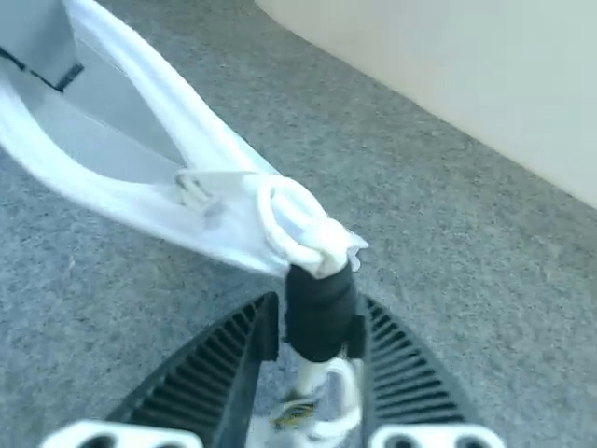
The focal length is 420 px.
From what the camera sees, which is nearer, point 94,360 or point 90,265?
point 94,360

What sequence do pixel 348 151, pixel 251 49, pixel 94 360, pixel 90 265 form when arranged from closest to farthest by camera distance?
pixel 94 360 → pixel 90 265 → pixel 348 151 → pixel 251 49

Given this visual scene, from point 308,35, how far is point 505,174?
324mm

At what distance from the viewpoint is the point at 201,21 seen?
1.776ft

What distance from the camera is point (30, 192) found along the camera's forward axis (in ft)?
0.913

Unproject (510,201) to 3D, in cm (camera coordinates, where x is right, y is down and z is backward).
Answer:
(18.1, -2.1, -38.1)

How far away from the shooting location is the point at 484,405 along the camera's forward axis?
0.768 ft

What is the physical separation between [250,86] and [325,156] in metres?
0.131

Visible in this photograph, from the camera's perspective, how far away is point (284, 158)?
363mm

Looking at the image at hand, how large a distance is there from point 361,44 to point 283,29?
12.0cm

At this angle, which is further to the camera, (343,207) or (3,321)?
(343,207)

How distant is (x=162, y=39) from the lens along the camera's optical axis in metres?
0.482

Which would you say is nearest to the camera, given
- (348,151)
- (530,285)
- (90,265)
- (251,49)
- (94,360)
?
(94,360)

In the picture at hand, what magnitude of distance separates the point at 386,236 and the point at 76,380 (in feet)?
0.705

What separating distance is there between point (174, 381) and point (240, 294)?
0.165 m

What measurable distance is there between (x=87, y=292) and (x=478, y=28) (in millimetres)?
411

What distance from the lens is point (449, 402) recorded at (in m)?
0.085

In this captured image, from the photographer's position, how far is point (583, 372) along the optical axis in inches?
10.33

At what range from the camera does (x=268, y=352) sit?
0.117m

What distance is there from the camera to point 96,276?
243 mm

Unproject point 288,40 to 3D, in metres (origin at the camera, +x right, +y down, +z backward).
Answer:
(-0.028, -0.239, -0.547)

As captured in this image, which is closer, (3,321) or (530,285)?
(3,321)

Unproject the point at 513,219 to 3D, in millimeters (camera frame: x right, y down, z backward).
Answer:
(175, -4, -362)
